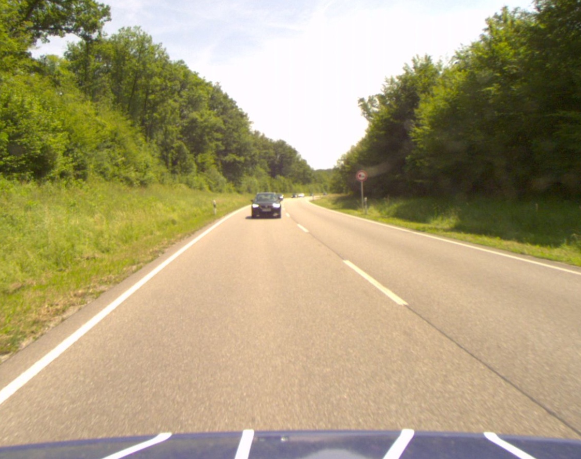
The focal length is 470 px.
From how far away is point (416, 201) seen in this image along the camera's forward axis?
33.6m

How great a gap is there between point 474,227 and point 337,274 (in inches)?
423

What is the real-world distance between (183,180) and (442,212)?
41.5 meters

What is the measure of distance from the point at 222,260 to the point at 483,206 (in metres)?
17.8

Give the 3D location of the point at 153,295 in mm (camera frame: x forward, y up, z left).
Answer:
(7665, -1076, 2295)

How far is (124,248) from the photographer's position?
47.4 feet

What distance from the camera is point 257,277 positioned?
9202mm

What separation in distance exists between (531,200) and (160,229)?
1756 cm

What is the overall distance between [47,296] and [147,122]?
5171 cm

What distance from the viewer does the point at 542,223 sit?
17.5 metres

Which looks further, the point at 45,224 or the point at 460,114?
the point at 460,114

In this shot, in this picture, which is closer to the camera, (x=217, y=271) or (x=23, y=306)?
(x=23, y=306)

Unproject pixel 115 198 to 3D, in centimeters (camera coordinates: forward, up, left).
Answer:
(2459, 167, 955)

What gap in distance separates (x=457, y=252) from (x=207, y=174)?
219ft

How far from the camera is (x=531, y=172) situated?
78.1 feet

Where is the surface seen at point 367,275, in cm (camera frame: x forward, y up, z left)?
(941, -85, -144)

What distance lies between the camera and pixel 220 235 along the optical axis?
17.7 meters

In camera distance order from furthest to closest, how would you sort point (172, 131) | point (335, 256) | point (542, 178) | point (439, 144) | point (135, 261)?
point (172, 131) → point (439, 144) → point (542, 178) → point (335, 256) → point (135, 261)

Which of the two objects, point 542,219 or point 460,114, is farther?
point 460,114

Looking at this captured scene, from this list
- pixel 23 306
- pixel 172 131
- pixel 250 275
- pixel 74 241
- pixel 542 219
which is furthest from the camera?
pixel 172 131

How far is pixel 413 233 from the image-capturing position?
18.7m

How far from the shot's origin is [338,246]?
1429 centimetres

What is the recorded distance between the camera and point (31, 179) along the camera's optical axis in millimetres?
19468
